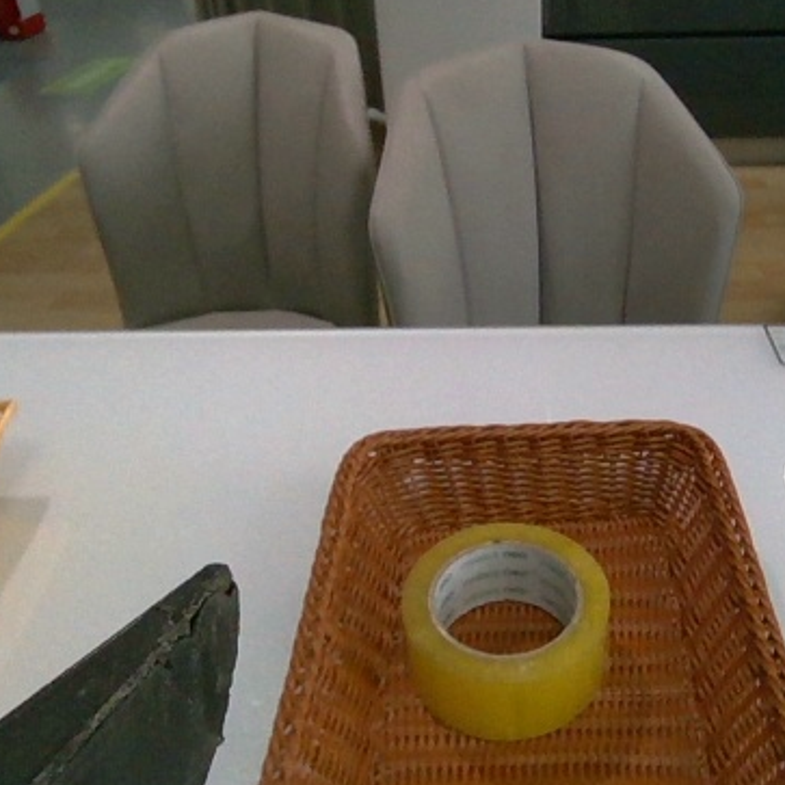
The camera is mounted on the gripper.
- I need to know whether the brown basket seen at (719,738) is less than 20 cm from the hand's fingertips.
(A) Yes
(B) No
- B
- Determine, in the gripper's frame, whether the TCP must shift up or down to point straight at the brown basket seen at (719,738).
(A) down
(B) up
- A
